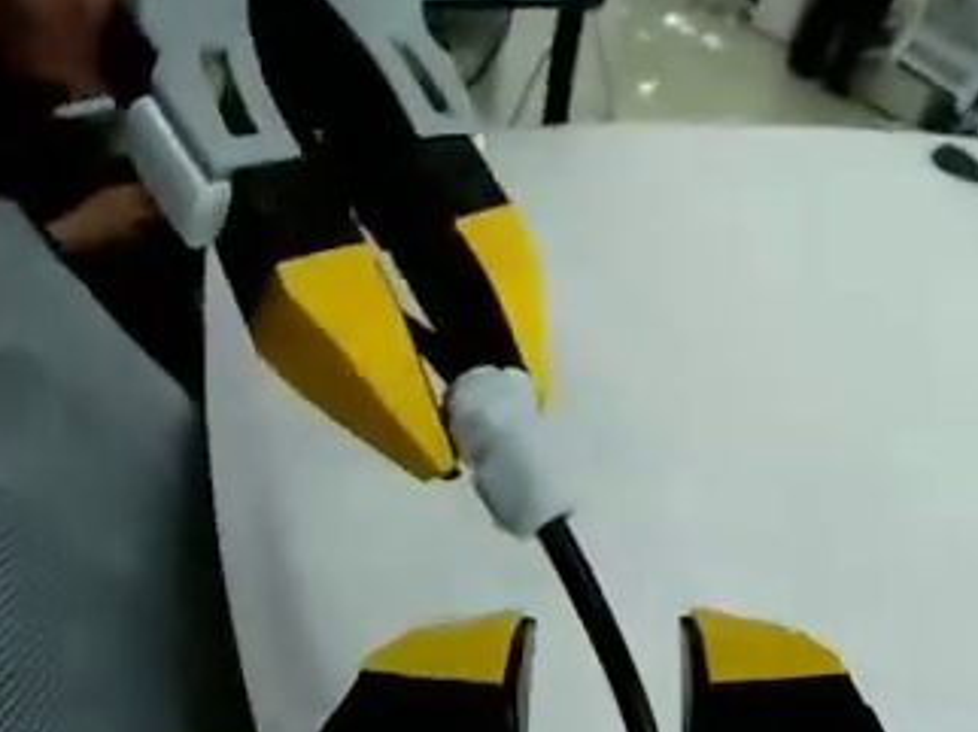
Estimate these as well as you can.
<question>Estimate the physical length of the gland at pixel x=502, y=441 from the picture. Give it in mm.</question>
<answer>33 mm.</answer>
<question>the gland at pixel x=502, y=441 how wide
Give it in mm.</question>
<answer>17 mm.</answer>
